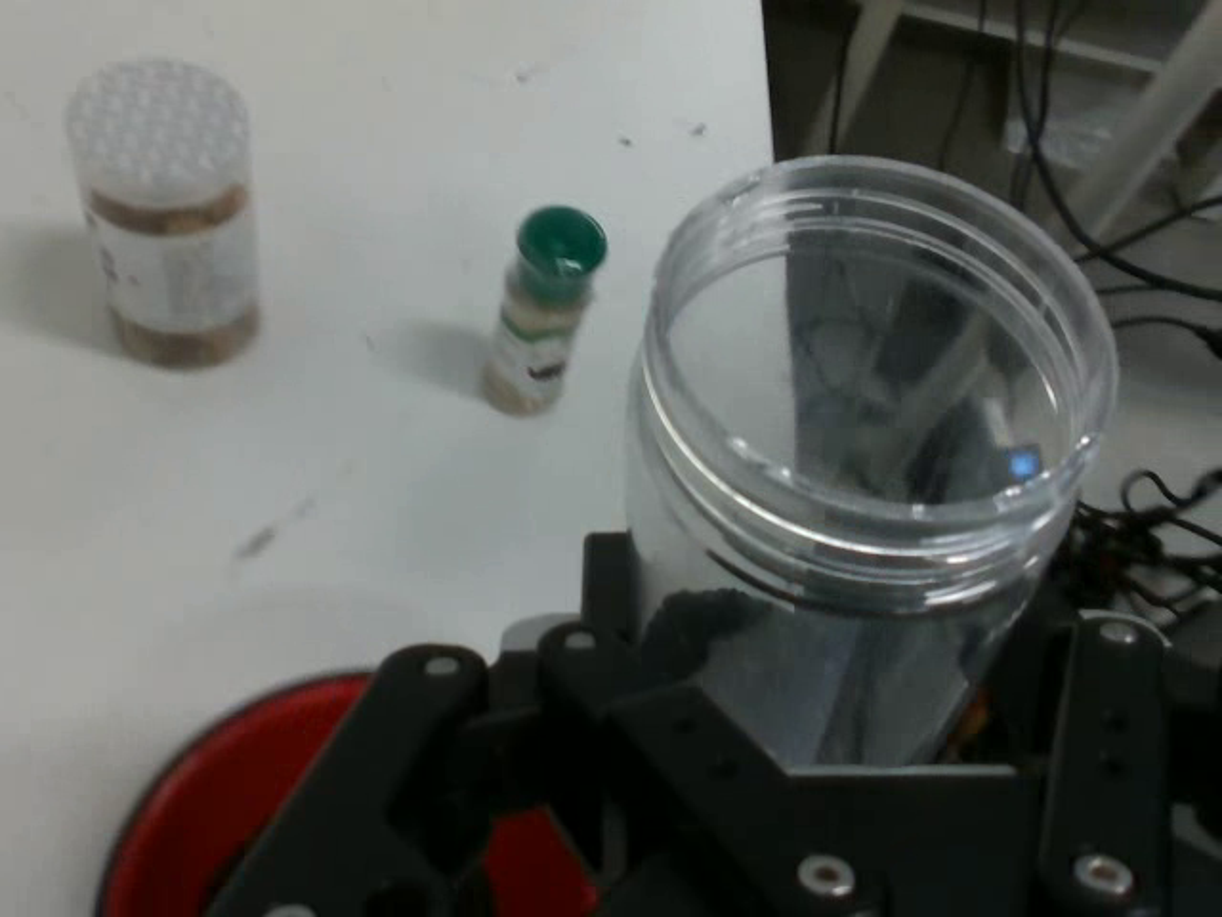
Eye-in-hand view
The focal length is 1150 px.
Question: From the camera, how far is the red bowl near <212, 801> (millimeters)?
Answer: 380 millimeters

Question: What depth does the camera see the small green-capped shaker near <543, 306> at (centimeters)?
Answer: 47.2 centimeters

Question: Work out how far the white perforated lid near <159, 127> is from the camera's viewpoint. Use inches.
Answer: 16.8 inches

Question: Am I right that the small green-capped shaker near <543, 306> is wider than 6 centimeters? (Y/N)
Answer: N

